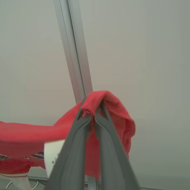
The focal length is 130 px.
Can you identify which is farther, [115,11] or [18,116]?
[18,116]

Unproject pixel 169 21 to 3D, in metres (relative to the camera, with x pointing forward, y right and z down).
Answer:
(0.324, 0.192, -0.189)

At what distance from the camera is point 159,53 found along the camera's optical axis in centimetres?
35.5

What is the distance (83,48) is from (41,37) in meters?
0.133

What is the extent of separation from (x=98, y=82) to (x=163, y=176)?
0.479 meters

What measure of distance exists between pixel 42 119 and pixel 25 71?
7.46 inches

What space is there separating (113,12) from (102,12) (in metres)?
0.029

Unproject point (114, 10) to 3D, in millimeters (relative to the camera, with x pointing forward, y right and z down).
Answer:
(332, 51, -222)

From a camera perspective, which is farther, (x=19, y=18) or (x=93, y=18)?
(x=19, y=18)

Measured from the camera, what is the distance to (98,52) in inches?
14.87

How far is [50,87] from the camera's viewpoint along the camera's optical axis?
0.446 metres

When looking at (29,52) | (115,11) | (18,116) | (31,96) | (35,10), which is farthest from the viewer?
(18,116)

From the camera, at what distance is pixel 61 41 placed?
0.385 metres

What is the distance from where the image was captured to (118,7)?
329mm

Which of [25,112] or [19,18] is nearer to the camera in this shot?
[19,18]

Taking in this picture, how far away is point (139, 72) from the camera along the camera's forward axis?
38.3 centimetres

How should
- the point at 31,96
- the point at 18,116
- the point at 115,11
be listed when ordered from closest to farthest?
the point at 115,11 → the point at 31,96 → the point at 18,116

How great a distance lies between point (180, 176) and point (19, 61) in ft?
2.479

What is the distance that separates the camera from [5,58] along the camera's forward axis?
0.430m

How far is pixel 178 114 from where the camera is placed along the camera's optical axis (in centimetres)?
41.4

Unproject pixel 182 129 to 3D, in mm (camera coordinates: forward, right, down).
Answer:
(432, 294, 116)

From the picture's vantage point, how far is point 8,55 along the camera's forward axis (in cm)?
42.6

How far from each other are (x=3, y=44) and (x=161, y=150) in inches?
26.22
